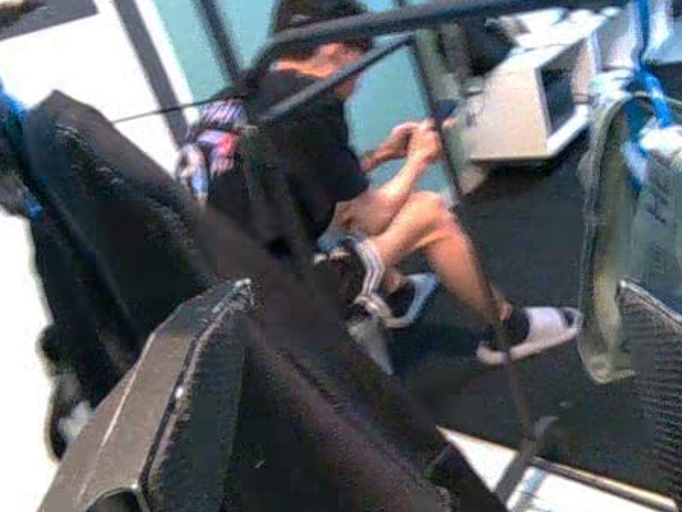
Q1. From the camera, how far is pixel column 386, row 234?
A1. 1.207 m

Q2. Looking at this photo, what's the depth of pixel column 359, row 265?
A2. 1.171 m

Q3. How far from the camera would you say pixel column 217, row 316 is?
A3. 0.097 m

Q4. How far is pixel column 143, row 44 from me, looking through this camera?
A4. 1.310 m

Q5. How far into the scene is pixel column 176, row 407, counting from the camera?
A5. 0.080 m

Q6. For this image, determine the depth of pixel column 672, row 366.
A6. 0.091 m

